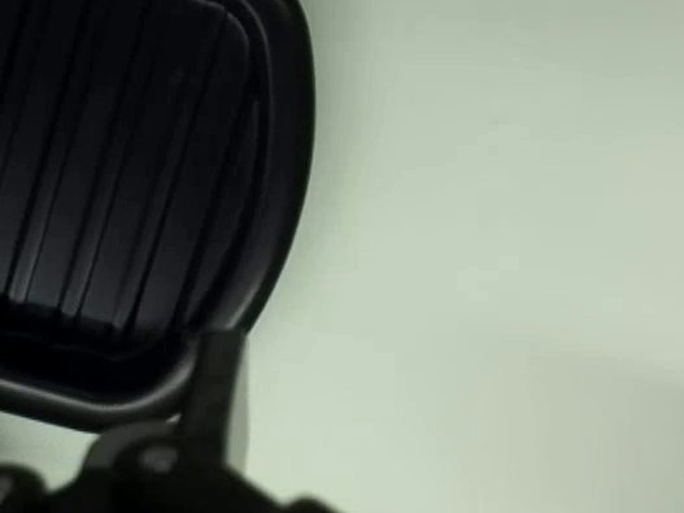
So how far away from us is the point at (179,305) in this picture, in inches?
12.2 inches
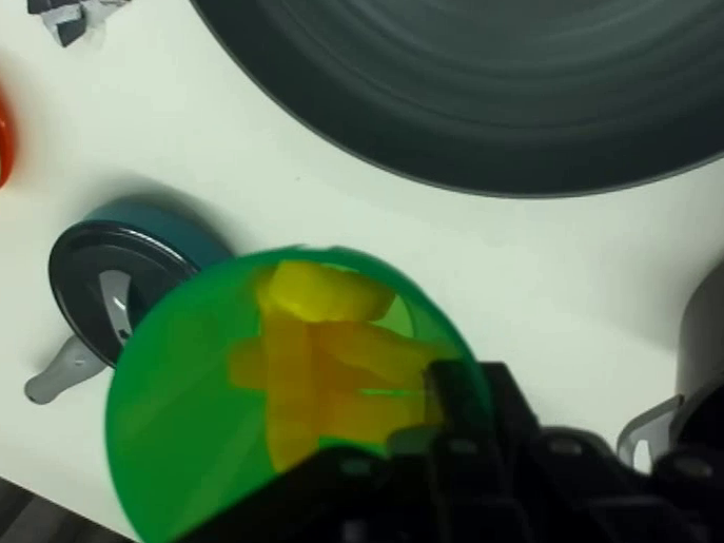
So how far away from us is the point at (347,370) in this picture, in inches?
6.7 inches
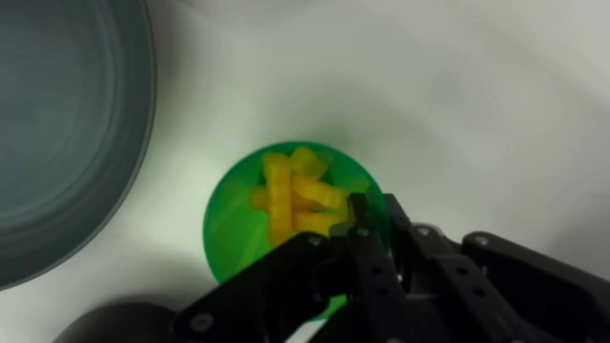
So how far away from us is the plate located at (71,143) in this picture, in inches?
8.0 inches
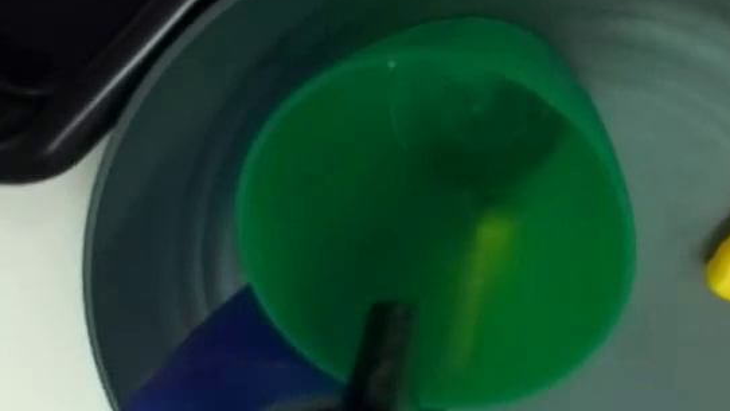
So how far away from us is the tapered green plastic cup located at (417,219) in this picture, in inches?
10.0 inches
